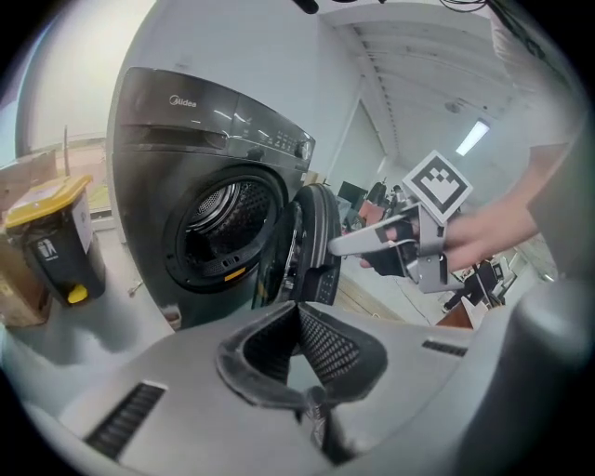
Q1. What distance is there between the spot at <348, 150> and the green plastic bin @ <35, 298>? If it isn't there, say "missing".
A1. missing

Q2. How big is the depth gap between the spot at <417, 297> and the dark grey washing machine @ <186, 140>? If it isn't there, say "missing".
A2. 1.64 m

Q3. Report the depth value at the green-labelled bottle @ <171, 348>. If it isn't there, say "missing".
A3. missing

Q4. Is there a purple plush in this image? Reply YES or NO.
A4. NO

